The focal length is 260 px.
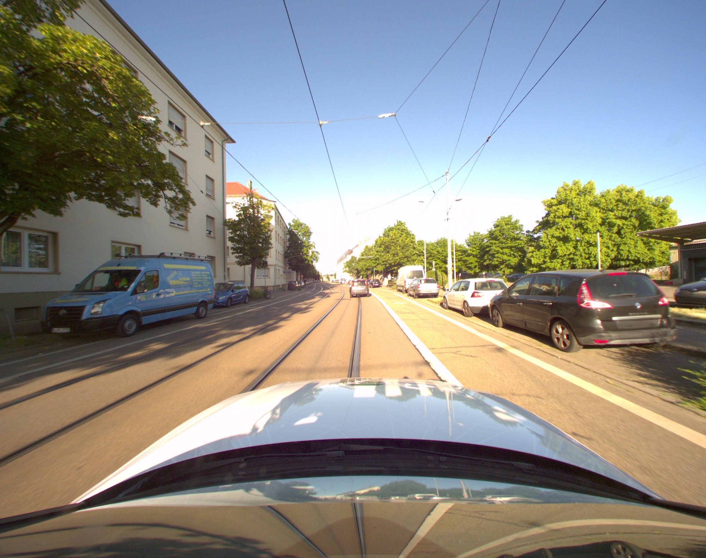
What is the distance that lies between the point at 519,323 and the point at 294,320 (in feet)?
24.5

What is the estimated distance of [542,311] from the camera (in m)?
5.91

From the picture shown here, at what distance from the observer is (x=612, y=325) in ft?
15.8

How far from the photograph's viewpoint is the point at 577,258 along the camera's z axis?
3368 centimetres

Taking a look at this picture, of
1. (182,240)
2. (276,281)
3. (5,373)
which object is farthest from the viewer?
(276,281)

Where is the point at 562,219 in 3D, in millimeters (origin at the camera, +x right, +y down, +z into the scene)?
(27463, -7662, 35489)

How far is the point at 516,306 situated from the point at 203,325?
34.2 feet

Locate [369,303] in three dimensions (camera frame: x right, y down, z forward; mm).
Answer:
(669, 1563, 15798)

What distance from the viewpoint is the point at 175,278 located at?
33.8 feet

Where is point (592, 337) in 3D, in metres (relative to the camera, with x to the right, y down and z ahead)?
(4.30, 1.09, 4.85)

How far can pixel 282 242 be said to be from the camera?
178 ft

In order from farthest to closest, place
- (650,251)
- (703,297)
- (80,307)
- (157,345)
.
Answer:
(650,251) → (703,297) → (80,307) → (157,345)

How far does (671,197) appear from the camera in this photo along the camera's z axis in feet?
97.2

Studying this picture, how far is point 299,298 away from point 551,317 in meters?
19.8

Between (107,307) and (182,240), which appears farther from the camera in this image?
(182,240)

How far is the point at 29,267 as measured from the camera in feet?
32.3

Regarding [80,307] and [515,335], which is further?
[80,307]

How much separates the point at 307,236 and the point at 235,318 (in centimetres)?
4574

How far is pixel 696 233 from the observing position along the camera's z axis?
78.4 feet

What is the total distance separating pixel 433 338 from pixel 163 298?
943cm

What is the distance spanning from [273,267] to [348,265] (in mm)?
32925

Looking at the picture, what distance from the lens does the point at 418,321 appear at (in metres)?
9.31

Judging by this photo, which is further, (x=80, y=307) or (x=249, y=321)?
(x=249, y=321)
